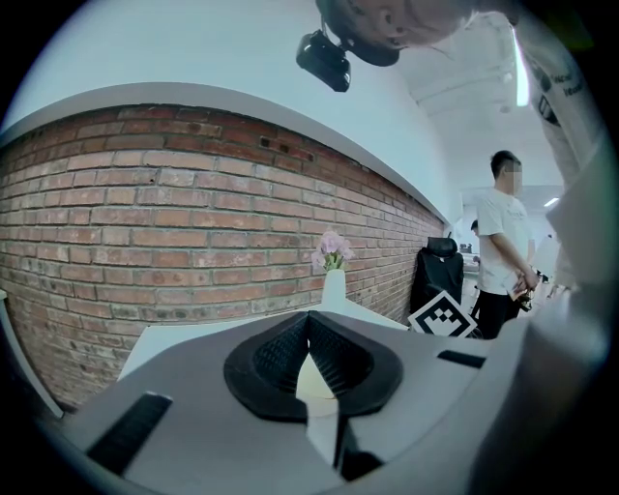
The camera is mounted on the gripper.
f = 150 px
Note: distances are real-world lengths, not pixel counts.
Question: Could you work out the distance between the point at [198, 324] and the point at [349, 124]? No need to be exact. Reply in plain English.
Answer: Around 889 mm, point to point.

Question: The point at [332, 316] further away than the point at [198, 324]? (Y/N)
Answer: N

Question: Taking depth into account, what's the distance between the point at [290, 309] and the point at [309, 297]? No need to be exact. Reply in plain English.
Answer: Around 96 mm, point to point.

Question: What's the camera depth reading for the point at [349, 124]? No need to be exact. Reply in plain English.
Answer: Approximately 461 mm.

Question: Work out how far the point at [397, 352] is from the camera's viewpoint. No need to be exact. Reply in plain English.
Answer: 53 mm.

